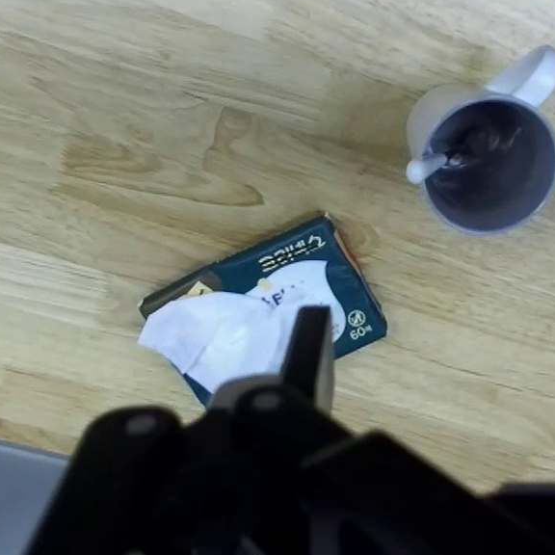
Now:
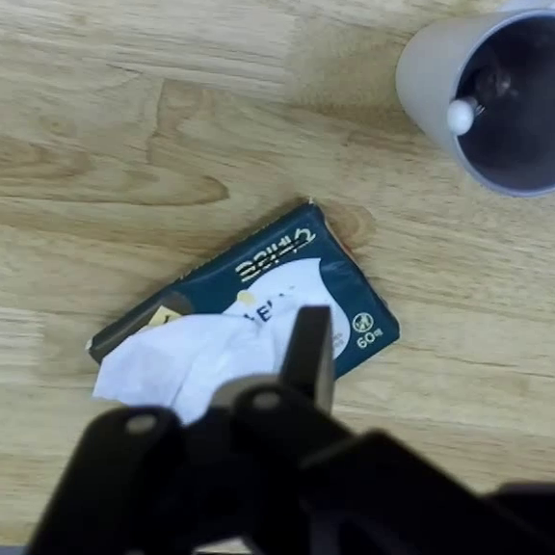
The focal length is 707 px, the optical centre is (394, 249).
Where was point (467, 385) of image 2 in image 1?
[443, 386]
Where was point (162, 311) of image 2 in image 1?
[198, 285]
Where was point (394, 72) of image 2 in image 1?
[405, 121]
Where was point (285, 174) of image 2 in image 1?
[309, 191]
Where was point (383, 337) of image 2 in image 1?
[373, 333]
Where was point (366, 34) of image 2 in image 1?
[386, 88]
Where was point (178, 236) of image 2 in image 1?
[218, 228]
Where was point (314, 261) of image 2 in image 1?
[322, 263]
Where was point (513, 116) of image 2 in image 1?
[496, 167]
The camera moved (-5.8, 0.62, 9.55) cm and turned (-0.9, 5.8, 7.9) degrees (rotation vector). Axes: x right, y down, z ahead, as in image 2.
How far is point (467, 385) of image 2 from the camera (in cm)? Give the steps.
Match in image 1: (443, 386)
Lens distortion: small
Without the rotation = (443, 386) rotated by (0.9, -5.8, -7.9) degrees = (389, 371)
Shift in x = 389 − 467 = -78 px
Pixels from centre = 389 − 394 = -5 px
Depth = (focal length × move right − pixels from centre × move ahead) / shift = (707 × (-5.8) − (-5) × 9.55) / (-78) = (-4100.6 − (-47.75)) / (-78) = -4052.85 / (-78) = 52.0 cm
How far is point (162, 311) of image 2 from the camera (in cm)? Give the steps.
Match in image 1: (198, 285)
Lens distortion: small
Without the rotation = (198, 285) rotated by (0.9, -5.8, -7.9) degrees = (125, 307)
Shift in x = 125 − 162 = -37 px
Pixels from centre = 125 − 394 = -269 px
Depth = (focal length × move right − pixels from centre × move ahead) / shift = (707 × (-5.8) − (-269) × 9.55) / (-37) = (-4100.6 − (-2568.95)) / (-37) = -1531.65 / (-37) = 41.4 cm
